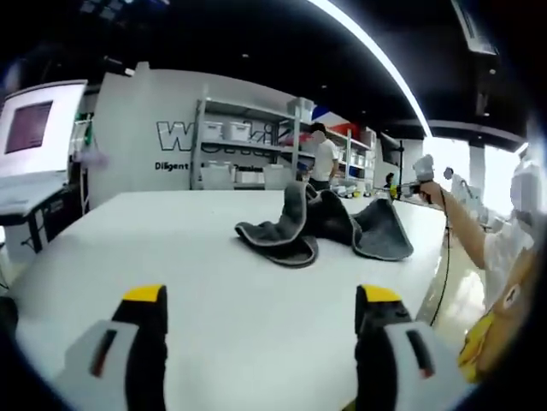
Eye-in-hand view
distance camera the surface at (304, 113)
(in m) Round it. 2.8
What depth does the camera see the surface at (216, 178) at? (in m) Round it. 1.7
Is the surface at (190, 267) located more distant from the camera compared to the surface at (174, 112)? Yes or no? No
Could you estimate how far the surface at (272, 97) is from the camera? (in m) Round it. 3.1
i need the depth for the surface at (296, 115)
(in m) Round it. 2.6
